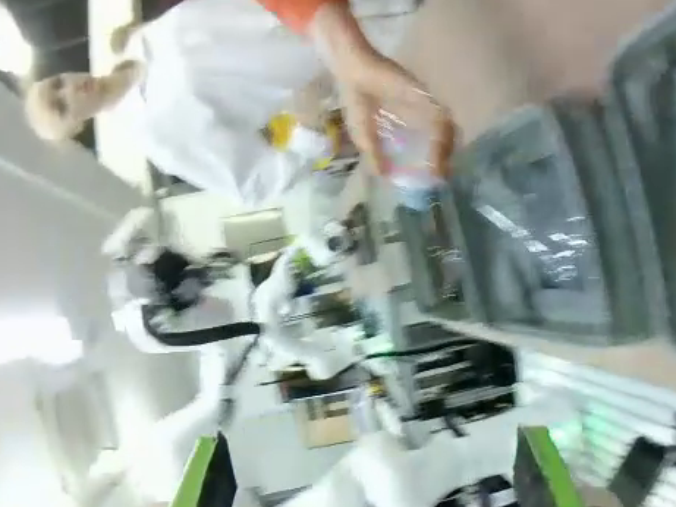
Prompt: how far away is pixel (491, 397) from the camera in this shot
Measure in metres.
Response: ~2.327 m

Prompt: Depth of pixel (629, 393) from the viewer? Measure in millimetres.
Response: ~687 mm

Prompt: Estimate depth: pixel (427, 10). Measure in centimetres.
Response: ~85.0 cm

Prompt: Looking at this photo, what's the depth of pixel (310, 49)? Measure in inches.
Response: ~42.5 in

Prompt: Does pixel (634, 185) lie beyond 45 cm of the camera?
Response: No

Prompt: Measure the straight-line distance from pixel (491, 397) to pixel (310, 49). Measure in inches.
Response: ~72.6 in

